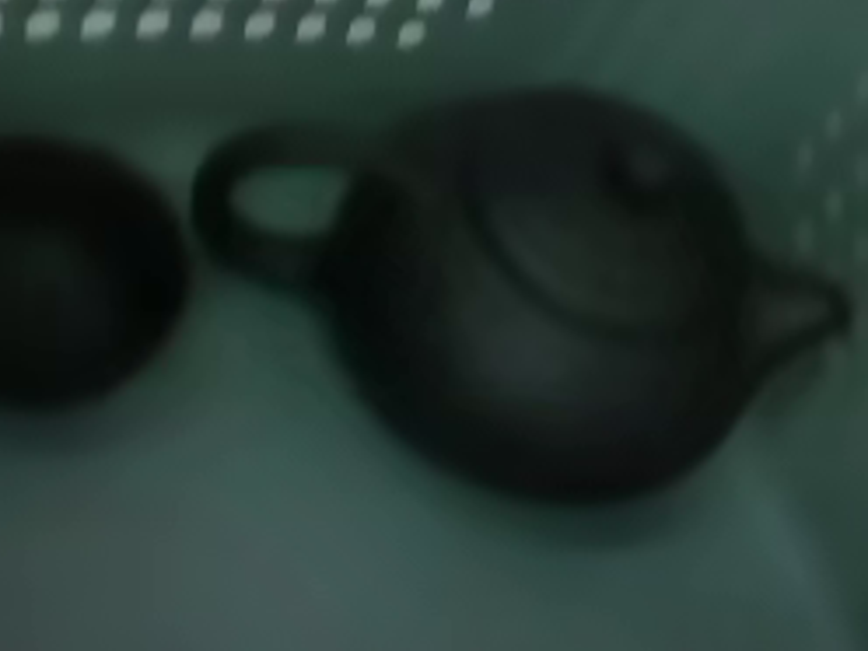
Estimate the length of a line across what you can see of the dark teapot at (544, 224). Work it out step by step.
Real size ≈ 7.4 cm
Edges: (371, 404), (648, 117)
Size in pixels = √((648 − 371)² + (404 − 117)²) = 399 px
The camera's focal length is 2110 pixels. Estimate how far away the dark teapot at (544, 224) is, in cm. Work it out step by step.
Distance = focal length × real size / size in pixels = 2110 × 7.4 / 399 = 39.1 cm
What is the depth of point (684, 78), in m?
0.408
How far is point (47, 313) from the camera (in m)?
0.358
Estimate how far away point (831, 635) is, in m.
0.394
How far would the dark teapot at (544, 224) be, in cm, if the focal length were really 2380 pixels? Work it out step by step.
Distance = focal length × real size / size in pixels = 2380 × 7.4 / 399 = 44.1 cm
